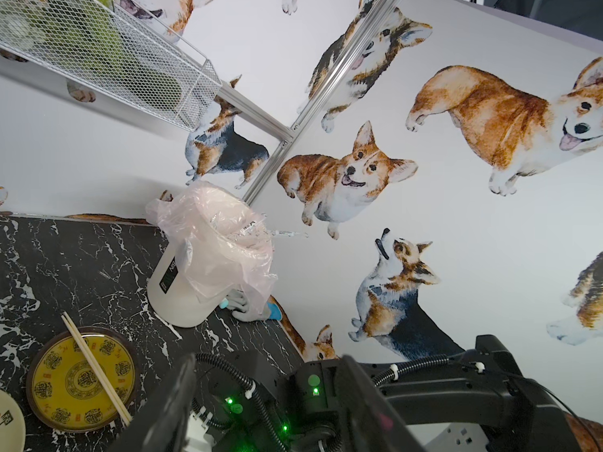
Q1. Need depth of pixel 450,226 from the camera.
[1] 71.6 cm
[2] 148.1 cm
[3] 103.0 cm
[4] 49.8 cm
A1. 1

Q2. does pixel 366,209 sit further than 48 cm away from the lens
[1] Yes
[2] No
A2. 1

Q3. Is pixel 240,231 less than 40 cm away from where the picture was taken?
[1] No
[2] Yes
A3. 1

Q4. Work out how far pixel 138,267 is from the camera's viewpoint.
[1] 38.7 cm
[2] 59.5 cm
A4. 2

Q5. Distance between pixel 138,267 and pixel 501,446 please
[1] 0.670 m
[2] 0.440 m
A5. 1

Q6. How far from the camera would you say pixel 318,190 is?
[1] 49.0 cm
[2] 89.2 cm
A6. 2

